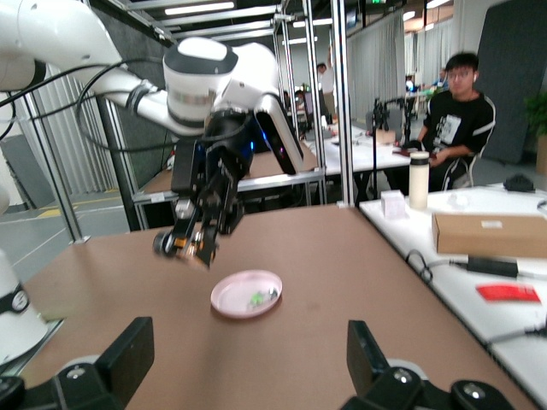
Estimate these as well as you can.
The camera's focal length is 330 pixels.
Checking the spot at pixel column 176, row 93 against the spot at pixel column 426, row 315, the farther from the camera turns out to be the spot at pixel column 426, row 315.
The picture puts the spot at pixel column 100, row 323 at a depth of 829 mm.
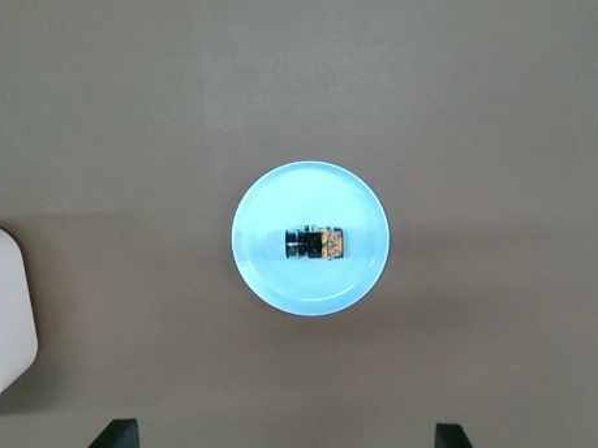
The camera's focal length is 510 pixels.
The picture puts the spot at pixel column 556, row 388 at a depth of 613 mm.
